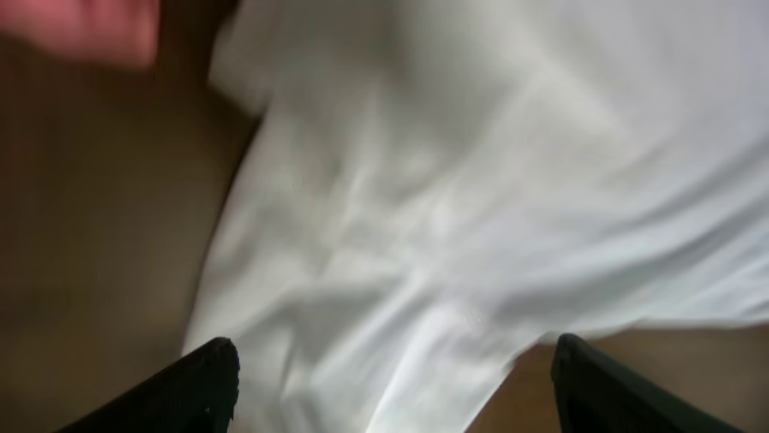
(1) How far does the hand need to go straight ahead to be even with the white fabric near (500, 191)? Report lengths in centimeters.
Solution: 13.2
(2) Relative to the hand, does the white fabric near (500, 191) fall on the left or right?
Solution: right
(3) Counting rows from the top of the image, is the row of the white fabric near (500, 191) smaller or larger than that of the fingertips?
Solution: smaller
